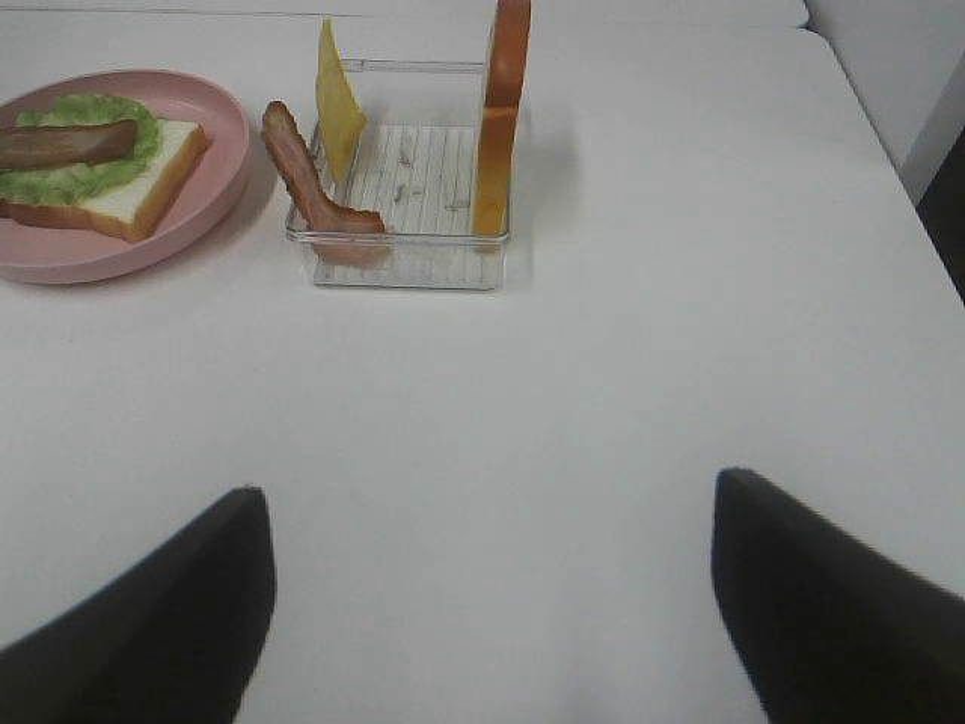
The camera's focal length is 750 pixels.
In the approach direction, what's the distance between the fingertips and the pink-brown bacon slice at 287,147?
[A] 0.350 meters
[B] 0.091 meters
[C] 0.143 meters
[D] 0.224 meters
A

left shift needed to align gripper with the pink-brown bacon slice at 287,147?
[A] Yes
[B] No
A

